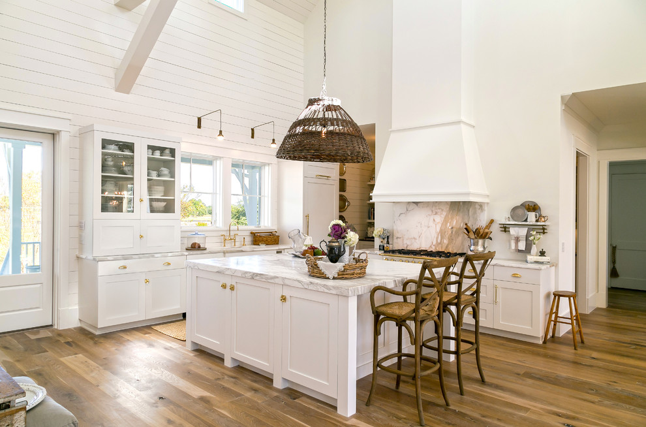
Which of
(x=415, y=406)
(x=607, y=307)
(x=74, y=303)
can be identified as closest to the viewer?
(x=415, y=406)

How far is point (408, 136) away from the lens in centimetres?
575

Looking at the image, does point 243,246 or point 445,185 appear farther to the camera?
point 243,246

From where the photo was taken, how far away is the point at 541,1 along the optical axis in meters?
5.04

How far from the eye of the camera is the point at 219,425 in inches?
106

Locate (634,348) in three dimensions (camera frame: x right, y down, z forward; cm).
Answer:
(323, 140, 438)

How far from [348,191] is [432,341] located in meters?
5.48

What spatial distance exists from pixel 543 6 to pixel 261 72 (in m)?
4.13

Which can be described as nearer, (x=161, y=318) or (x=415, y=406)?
(x=415, y=406)

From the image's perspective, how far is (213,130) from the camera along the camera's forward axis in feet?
20.8

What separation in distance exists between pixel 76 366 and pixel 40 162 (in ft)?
8.27

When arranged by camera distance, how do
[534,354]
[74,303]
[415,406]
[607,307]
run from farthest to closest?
[607,307] → [74,303] → [534,354] → [415,406]

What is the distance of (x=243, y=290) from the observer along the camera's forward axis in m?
3.59

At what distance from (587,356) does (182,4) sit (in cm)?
654

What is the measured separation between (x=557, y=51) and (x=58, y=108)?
584 cm

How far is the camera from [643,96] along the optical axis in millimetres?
4895

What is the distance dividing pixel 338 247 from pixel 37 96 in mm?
3946

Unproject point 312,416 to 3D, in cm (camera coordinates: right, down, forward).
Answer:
(-7, 136, 282)

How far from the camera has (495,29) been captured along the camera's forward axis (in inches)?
212

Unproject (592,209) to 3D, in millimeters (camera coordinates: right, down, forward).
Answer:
(3933, -52, 6160)

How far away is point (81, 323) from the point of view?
16.5 feet

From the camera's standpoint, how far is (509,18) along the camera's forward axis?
5277 millimetres
